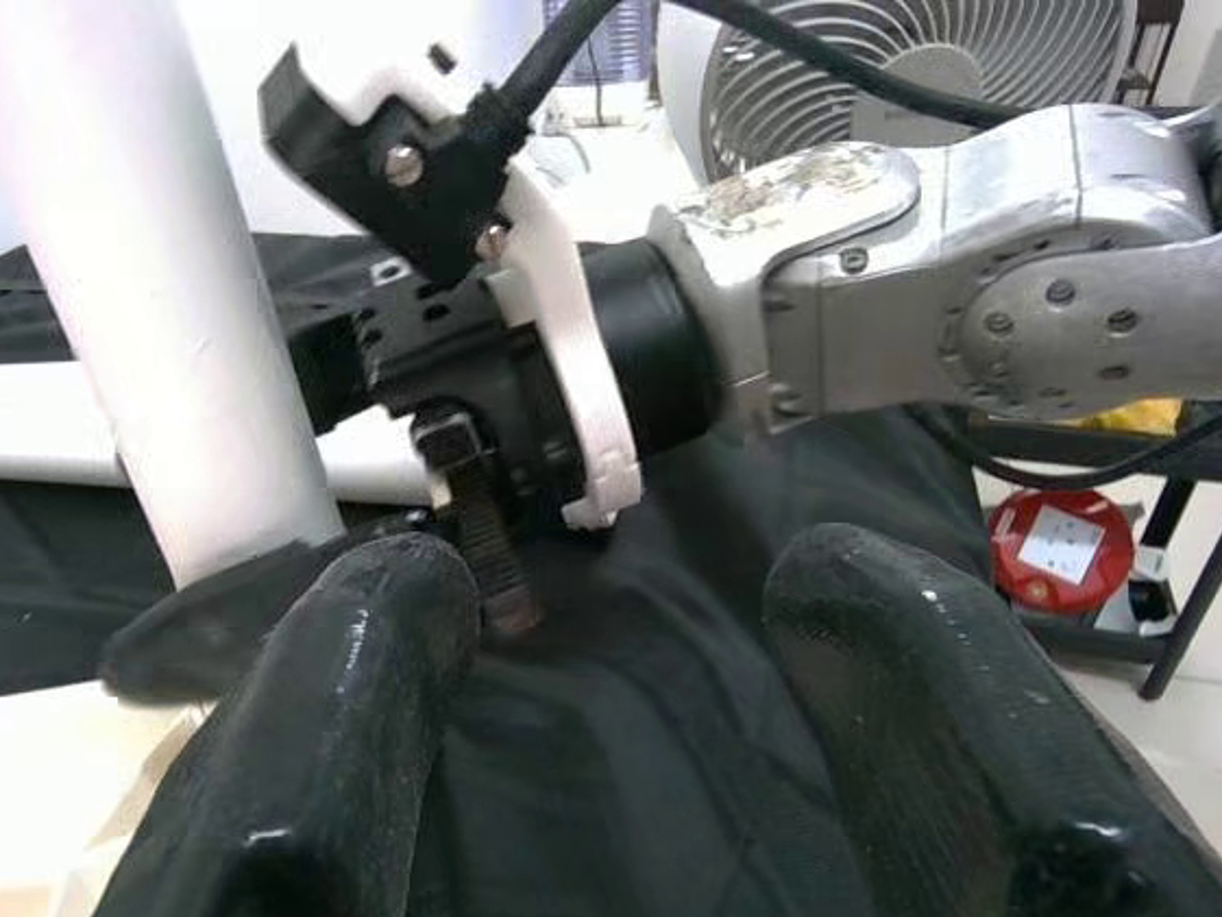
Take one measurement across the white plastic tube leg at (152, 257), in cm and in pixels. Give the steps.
True size ~ 4.1 cm
Edge pixels: (52, 302), (243, 217)
Size in the image = sqrt((243 - 52)**2 + (302 - 217)**2) = 209 px
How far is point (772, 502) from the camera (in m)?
0.297
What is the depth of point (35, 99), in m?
0.153
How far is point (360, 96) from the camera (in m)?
0.136
